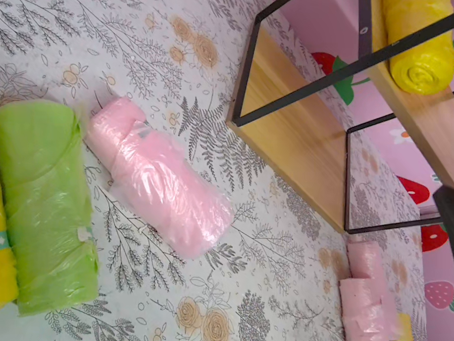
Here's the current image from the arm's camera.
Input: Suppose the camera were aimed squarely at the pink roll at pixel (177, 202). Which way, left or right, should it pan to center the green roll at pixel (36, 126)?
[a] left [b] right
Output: a
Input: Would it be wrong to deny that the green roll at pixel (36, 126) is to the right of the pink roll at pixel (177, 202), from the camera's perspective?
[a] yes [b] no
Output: b
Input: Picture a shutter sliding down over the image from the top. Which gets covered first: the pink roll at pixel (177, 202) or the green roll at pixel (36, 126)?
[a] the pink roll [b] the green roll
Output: b
